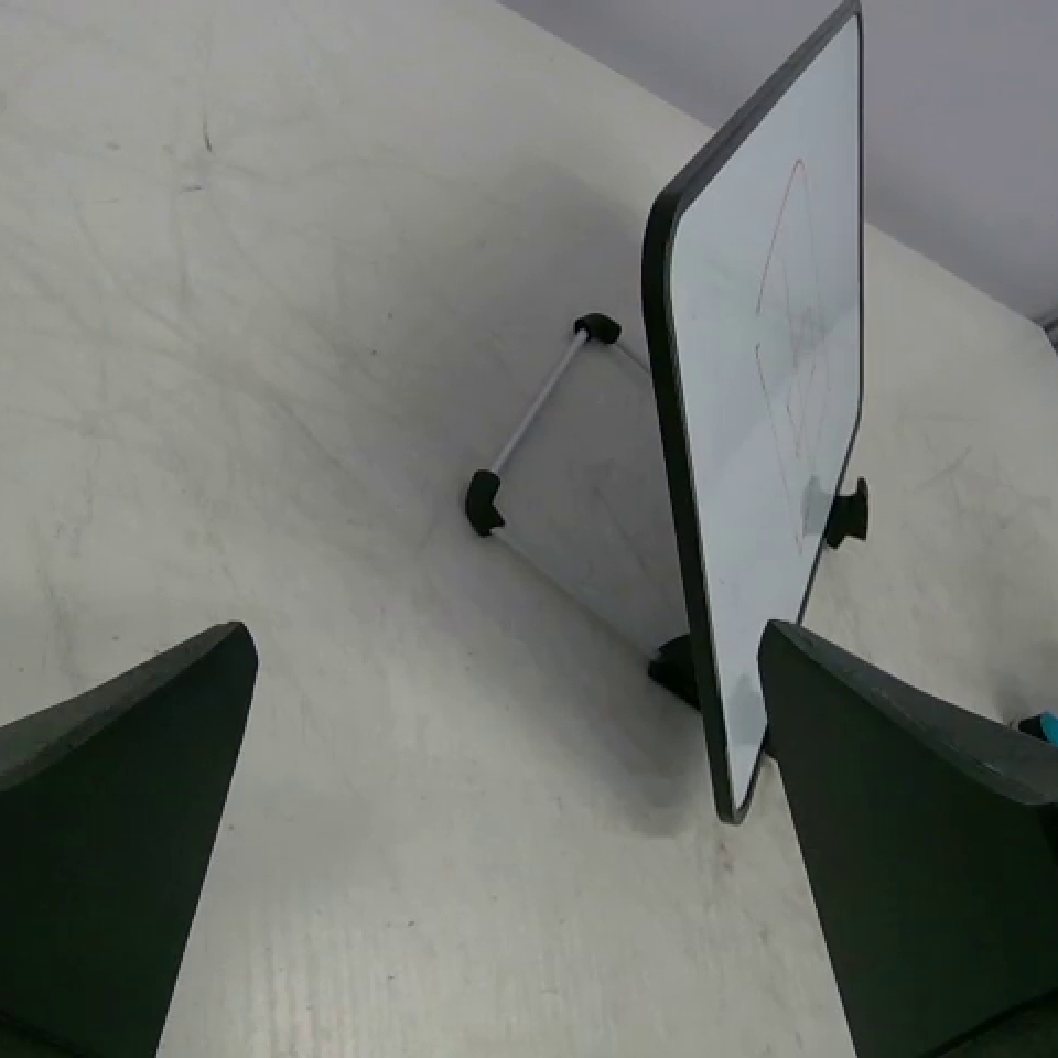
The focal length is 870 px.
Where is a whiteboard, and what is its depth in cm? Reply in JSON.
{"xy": [752, 263], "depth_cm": 24.9}
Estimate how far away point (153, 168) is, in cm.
31.2
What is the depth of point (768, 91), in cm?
25.0
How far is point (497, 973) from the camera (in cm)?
24.7
